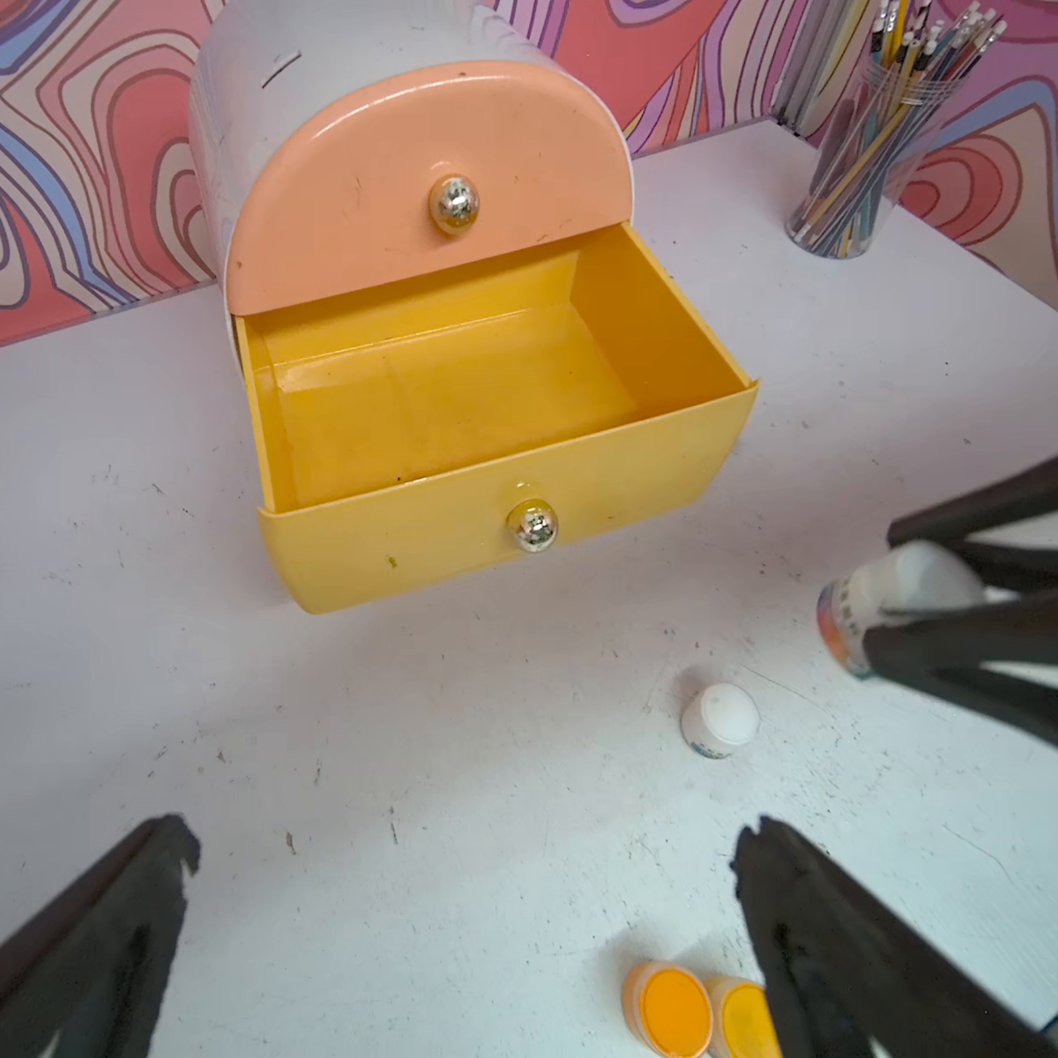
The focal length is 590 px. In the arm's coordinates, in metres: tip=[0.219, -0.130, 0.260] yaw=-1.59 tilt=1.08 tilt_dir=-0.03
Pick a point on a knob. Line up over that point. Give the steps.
Knob: pixel (535, 526)
Going straight down, the gripper lands at: (455, 929)
Gap right in the image: about 0.035 m
Gap up in the image: about 0.135 m
Image right, in the arm's axes = (cos(yaw), sin(yaw)) = (cos(-1.59), sin(-1.59)) = (-0.019, -1.000)
Image up, in the arm's axes = (-sin(yaw), cos(yaw)) = (1.000, -0.019)
Move = gap right * image right + gap up * image up = 0.035 * (-0.019, -1.000) + 0.135 * (1.000, -0.019) = (0.134, -0.038) m
Goal = tip + move = (0.219, -0.130) + (0.134, -0.038) = (0.353, -0.168) m
Length of the move = sqrt(0.134^2 + (-0.038)^2) = 0.139 m
Lined up to begin with (within 0.02 m)? 0.139 >= 0.02, so no
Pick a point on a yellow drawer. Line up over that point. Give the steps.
Yellow drawer: pixel (452, 394)
Going straight down, the gripper lands at: (455, 929)
Gap right in the image: about -0.002 m
Gap up in the image: about 0.256 m
Image right, in the arm's axes = (cos(yaw), sin(yaw)) = (cos(-1.59), sin(-1.59)) = (-0.019, -1.000)
Image up, in the arm's axes = (-sin(yaw), cos(yaw)) = (1.000, -0.019)
Move = gap right * image right + gap up * image up = -0.002 * (-0.019, -1.000) + 0.256 * (1.000, -0.019) = (0.256, -0.003) m
Goal = tip + move = (0.219, -0.130) + (0.256, -0.003) = (0.475, -0.133) m
Length of the move = sqrt(0.256^2 + (-0.003)^2) = 0.256 m
Lined up to begin with (within 0.02 m)? 0.256 >= 0.02, so no
